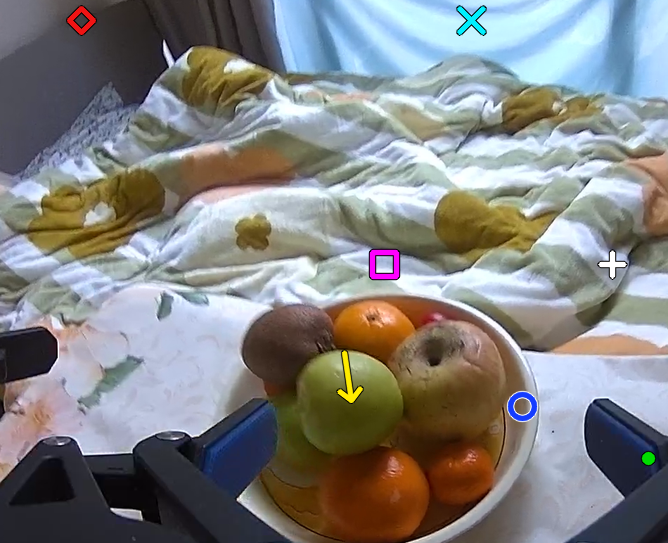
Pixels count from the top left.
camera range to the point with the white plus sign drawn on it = 618 mm
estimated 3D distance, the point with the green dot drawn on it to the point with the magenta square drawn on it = 671 mm
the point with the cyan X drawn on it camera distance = 1325 mm
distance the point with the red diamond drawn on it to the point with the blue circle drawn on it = 1638 mm
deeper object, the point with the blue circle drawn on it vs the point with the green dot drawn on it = the point with the blue circle drawn on it
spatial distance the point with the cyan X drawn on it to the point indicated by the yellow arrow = 1376 mm
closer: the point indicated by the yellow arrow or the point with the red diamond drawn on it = the point indicated by the yellow arrow
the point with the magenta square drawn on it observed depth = 757 mm
